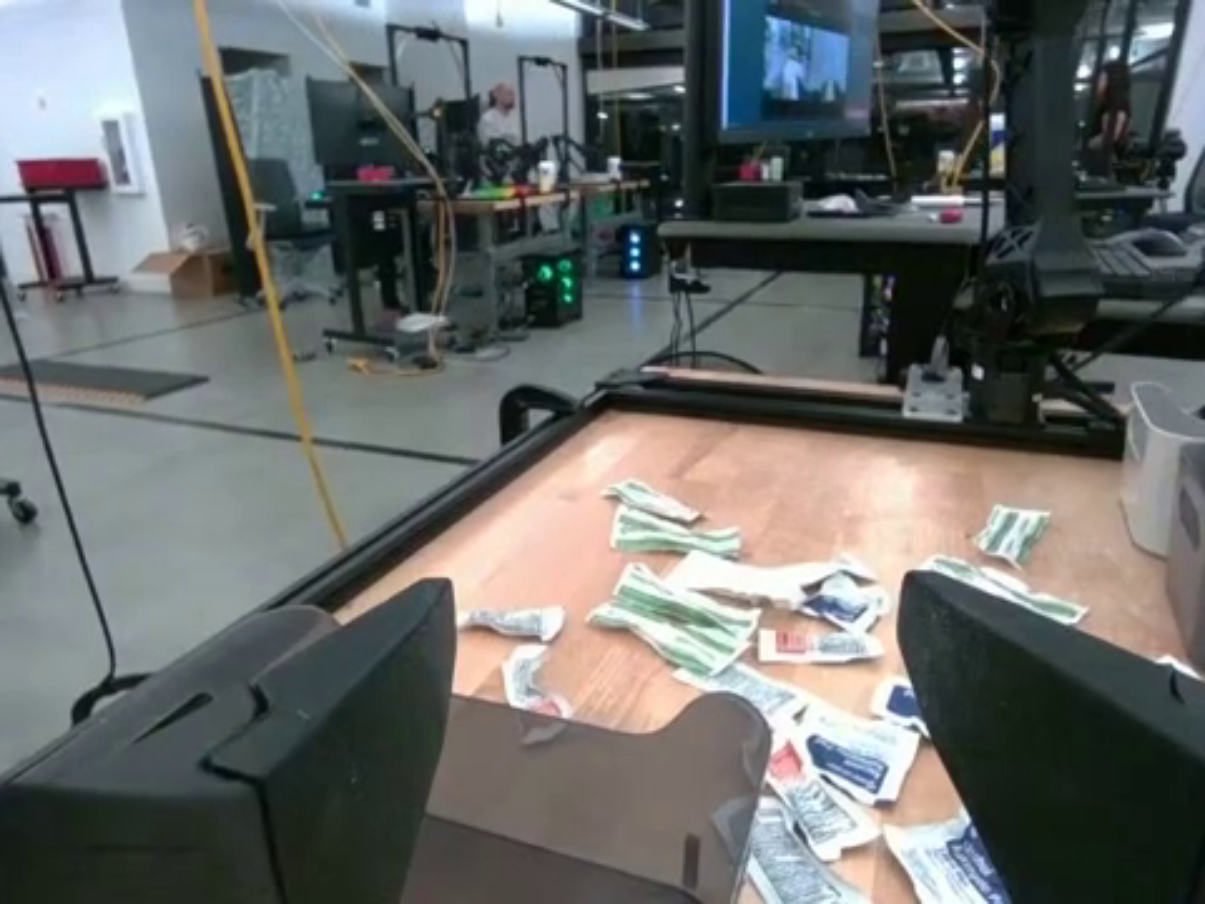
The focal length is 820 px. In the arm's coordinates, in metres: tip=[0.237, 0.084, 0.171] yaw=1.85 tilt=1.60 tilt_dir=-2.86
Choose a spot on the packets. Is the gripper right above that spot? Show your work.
Packets: pixel (814, 646)
Going straight down, the gripper lands: below the picture
Error right in the picture ≈ 0.095 m
Error up in the picture ≈ 0.266 m
Picture right, in the arm's axes = (cos(yaw), sin(yaw)) = (cos(1.85), sin(1.85)) = (-0.276, 0.961)
Picture up, in the arm's axes = (-sin(yaw), cos(yaw)) = (-0.961, -0.276)
Move = error right * picture right + error up * picture up = 0.095 * (-0.276, 0.961) + 0.266 * (-0.961, -0.276) = (-0.282, 0.018) m
Target = tip + move = (0.237, 0.084) + (-0.282, 0.018) = (-0.045, 0.102) m
Length of the move = sqrt((-0.282)^2 + 0.018^2) = 0.283 m
Lined up (within 0.02 m)? 0.283 >= 0.02, so no
